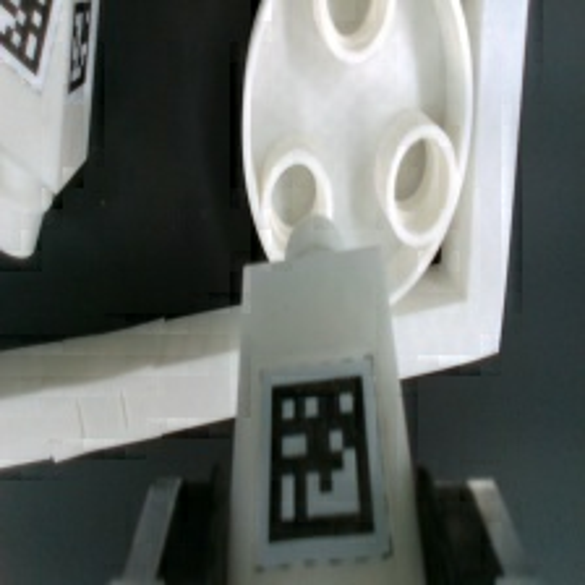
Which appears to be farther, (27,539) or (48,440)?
(27,539)

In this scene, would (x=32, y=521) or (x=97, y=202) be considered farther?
(x=32, y=521)

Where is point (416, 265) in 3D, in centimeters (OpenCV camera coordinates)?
(5.7, -0.6, 19.5)

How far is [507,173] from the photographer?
0.190m

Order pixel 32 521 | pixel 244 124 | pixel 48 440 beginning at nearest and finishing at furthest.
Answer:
pixel 244 124 → pixel 48 440 → pixel 32 521

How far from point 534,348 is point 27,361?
28.0 cm

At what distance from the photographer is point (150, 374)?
0.193 metres

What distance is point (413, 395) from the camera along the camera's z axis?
0.810 feet

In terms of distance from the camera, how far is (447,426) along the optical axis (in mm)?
255

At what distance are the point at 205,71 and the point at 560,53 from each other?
0.179 metres

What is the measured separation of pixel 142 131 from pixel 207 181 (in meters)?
0.033

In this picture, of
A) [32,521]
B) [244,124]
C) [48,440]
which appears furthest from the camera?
[32,521]

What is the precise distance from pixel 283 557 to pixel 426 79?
163mm

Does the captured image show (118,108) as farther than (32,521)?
No

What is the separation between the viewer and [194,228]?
0.692 ft

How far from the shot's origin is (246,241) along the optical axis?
215 millimetres

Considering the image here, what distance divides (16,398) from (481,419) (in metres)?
0.253

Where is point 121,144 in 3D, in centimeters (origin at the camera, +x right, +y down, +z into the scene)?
(-8.4, -3.9, 19.8)

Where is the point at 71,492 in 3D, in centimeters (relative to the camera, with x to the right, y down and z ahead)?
(-12.8, 6.5, 23.6)

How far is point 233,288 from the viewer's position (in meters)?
0.220

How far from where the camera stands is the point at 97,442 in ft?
0.647

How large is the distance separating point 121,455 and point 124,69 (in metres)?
0.120

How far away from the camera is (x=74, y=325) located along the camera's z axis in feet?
0.705
